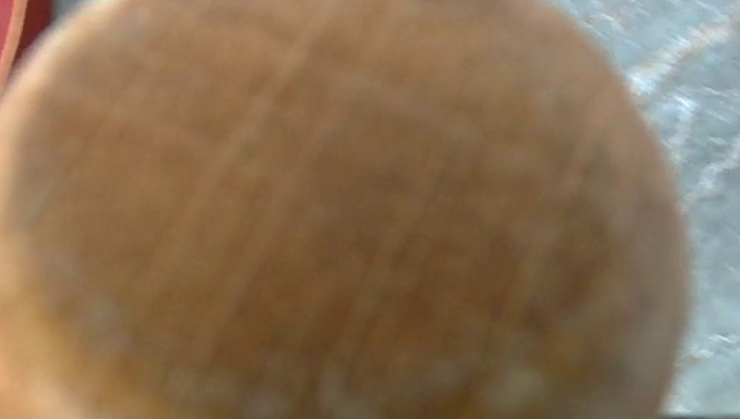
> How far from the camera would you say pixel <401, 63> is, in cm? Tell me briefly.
The camera sees pixel <401, 63> at a depth of 6.5 cm.
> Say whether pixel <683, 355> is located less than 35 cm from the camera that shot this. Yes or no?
yes
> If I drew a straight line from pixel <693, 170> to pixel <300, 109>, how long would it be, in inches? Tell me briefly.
Pixel <693, 170> and pixel <300, 109> sit about 7.3 in from each other.
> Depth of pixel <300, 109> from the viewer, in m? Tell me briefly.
Pixel <300, 109> has a depth from the camera of 0.062 m.
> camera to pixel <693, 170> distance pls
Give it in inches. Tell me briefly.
The range from the camera to pixel <693, 170> is 8.2 in.
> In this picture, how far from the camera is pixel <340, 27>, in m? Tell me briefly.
In this image, the depth of pixel <340, 27> is roughly 0.067 m.
